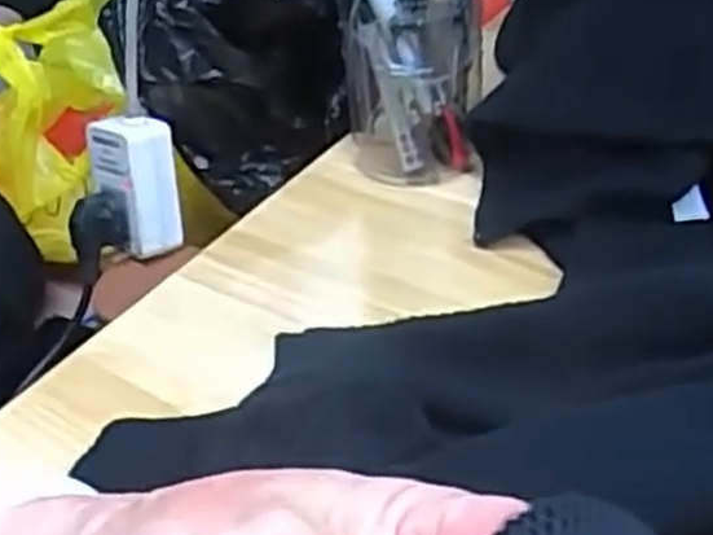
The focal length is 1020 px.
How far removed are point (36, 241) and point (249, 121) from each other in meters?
0.277

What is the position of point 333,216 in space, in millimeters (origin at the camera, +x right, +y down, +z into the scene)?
(-15, -31, 628)

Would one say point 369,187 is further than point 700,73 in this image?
Yes

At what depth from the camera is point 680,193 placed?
550 millimetres

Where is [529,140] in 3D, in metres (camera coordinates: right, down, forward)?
(0.097, -0.072, 0.592)

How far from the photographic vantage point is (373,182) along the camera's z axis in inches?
26.00

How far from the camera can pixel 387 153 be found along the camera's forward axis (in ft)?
2.266

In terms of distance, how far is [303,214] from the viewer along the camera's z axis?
2.087 feet

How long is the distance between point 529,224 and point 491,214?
0.030 metres

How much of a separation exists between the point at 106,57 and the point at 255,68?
0.394 ft

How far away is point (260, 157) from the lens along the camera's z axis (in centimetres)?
70.9

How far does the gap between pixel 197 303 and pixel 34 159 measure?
31.9 centimetres

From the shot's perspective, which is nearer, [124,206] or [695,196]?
[695,196]

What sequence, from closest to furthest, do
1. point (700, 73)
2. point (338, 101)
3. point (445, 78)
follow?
point (700, 73)
point (445, 78)
point (338, 101)

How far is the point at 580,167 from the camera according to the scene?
57.2 centimetres

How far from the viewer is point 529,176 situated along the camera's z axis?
0.588m

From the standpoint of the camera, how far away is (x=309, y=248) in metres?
0.606

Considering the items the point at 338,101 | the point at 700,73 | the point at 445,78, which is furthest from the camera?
the point at 338,101

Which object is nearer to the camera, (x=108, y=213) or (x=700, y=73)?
(x=700, y=73)

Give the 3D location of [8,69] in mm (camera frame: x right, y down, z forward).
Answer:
(-290, -166, 831)

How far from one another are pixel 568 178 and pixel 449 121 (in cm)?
9.2

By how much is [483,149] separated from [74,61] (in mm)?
298

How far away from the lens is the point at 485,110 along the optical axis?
610 millimetres
